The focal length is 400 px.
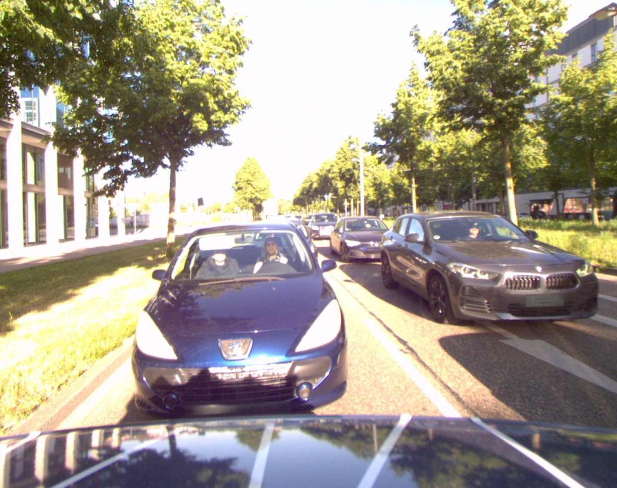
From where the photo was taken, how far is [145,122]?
445 inches

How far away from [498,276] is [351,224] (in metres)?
8.40

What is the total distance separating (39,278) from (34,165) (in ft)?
75.6

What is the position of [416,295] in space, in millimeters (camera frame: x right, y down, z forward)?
(1622, 779, 6365)

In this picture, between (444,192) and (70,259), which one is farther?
(444,192)

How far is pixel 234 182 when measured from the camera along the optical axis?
171ft

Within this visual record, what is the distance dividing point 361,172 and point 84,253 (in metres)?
30.3

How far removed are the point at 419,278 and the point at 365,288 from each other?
9.63 ft

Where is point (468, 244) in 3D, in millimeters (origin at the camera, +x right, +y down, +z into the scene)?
(2698, -18, 7107)

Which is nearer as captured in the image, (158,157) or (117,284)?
(117,284)

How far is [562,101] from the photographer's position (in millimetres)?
25326

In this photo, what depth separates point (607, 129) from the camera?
79.9 feet

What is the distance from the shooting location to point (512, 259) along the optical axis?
549 centimetres

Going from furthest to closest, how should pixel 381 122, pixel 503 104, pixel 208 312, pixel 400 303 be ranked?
pixel 381 122 > pixel 503 104 > pixel 400 303 > pixel 208 312

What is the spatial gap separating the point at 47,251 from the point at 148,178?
28.5ft

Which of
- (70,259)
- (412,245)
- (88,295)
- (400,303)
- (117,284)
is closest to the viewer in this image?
(412,245)

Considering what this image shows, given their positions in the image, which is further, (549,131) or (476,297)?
(549,131)

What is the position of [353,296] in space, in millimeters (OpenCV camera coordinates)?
(845, 1036, 8125)

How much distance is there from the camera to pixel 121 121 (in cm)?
1079

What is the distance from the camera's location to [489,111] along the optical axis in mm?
14261

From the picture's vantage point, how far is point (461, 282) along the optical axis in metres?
5.22

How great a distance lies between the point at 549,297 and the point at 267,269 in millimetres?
3290

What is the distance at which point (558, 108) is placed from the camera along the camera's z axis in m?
26.0
